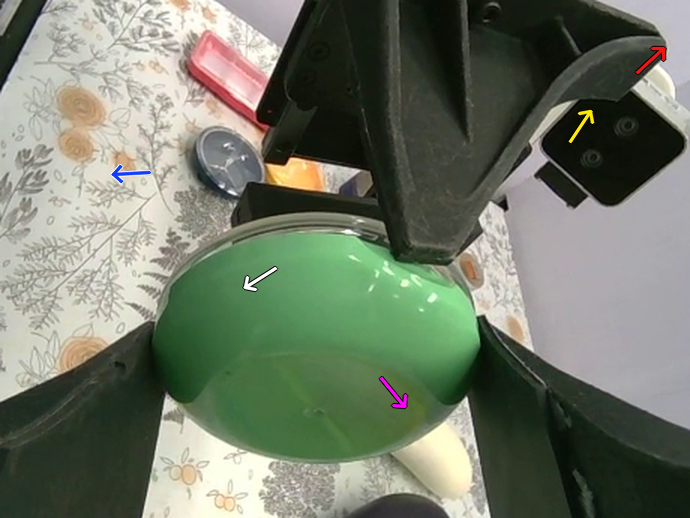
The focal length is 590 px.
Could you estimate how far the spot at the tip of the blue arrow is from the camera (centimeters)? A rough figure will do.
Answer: 46
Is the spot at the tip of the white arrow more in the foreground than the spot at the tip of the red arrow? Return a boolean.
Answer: True
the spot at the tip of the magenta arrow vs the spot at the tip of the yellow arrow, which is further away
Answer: spot at the tip of the yellow arrow
